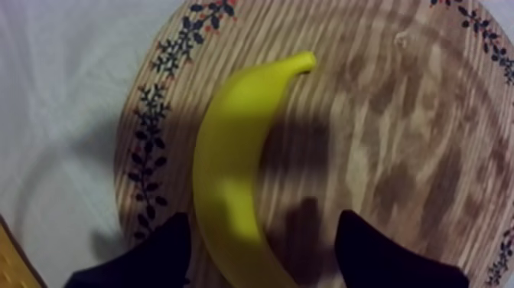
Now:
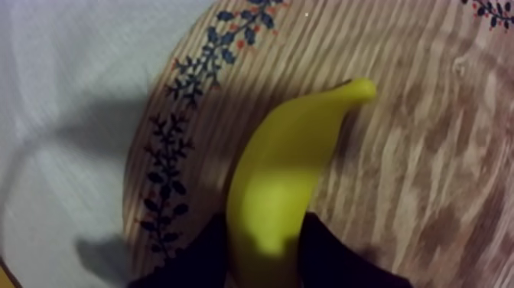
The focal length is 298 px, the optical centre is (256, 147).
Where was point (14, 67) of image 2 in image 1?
[26, 56]
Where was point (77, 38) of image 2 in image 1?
[81, 30]
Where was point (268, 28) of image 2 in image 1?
[230, 16]
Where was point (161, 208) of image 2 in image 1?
[142, 162]
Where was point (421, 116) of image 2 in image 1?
[364, 82]
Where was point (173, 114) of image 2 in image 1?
[156, 84]
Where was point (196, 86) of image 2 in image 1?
[174, 62]
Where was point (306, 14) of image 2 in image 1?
[260, 3]
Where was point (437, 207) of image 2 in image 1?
[388, 164]
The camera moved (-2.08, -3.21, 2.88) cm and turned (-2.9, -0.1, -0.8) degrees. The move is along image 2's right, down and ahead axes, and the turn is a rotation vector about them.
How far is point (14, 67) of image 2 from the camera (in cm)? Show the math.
Same point in image 1: (26, 56)
Lens distortion: too large to triangulate
Depth ≈ 15.2 cm
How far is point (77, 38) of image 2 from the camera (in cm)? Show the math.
Same point in image 1: (81, 30)
Lens distortion: too large to triangulate
Depth ≈ 14.9 cm
